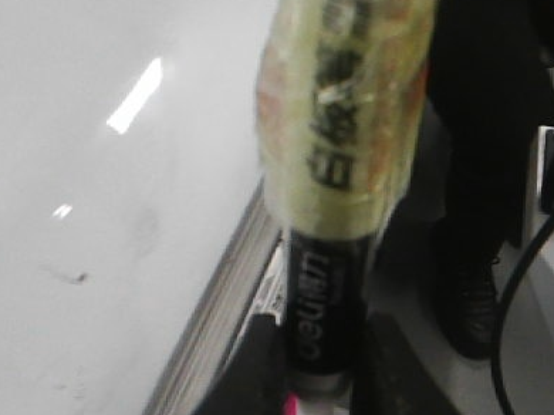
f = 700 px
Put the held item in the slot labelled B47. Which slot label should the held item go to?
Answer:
The held item should go in slot B47.
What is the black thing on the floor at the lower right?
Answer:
A shoe
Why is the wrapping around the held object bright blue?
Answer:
It isn't blue; it's yellowish.
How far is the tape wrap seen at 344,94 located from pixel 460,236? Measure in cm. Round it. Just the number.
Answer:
111
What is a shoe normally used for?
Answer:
Protecting the foot when walking
